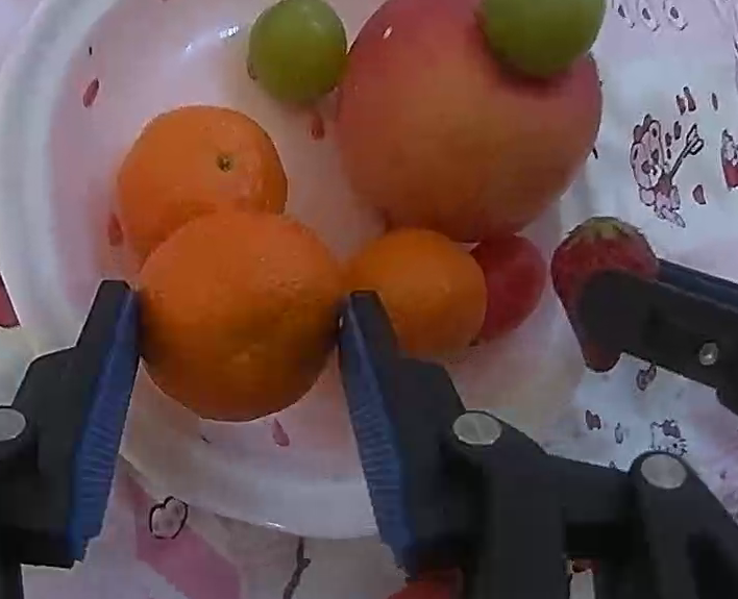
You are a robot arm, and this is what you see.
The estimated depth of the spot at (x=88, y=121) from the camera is 15.8 cm.
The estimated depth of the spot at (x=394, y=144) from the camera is 16.6 cm.
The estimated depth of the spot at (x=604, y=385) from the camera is 22.8 cm.
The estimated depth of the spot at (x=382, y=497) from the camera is 8.8 cm.
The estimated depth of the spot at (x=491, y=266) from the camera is 19.4 cm.
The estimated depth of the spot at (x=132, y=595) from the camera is 14.7 cm.
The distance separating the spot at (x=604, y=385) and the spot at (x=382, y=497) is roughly 16.4 cm.
